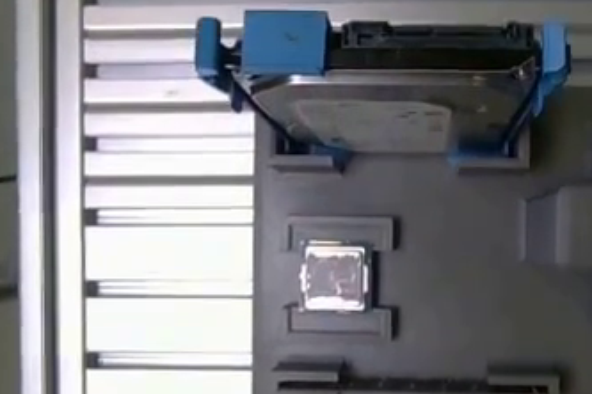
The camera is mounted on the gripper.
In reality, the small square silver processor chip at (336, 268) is 1.4 inches wide.
